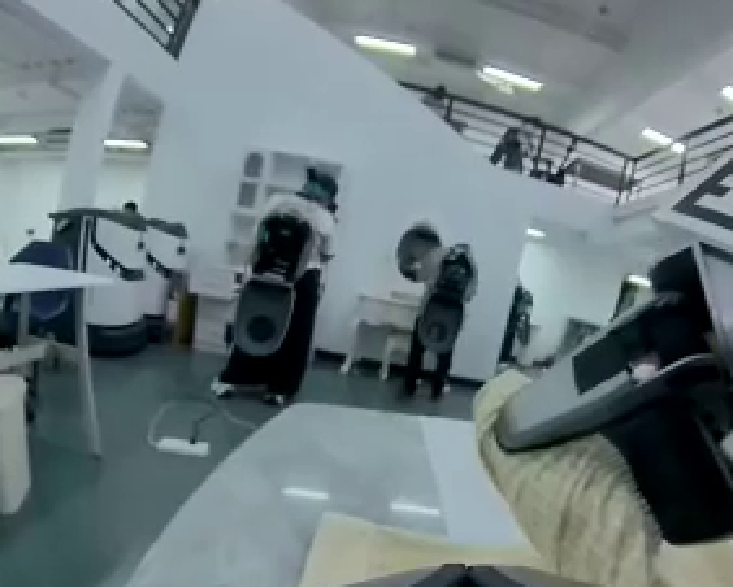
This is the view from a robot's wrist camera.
Question: Which is nearer to the camera, would you say: the pants located at 367,554 or point 131,196?
Answer: pants located at 367,554

Question: Please report the distance between the lens and point 227,507. Give it in m. Number only.
Answer: 0.30

Question: Tell me whether point 365,22 is closer to the camera than point 375,115.
Answer: No

Question: What's the z-distance of point 380,284 from the camera in m? Number only.
Answer: 3.94

Question: So how far is point 131,196 from the pants located at 367,554 in m? Number only.
Answer: 6.89

Question: distance camera point 599,105
Give it in m. Number only.
Answer: 6.75

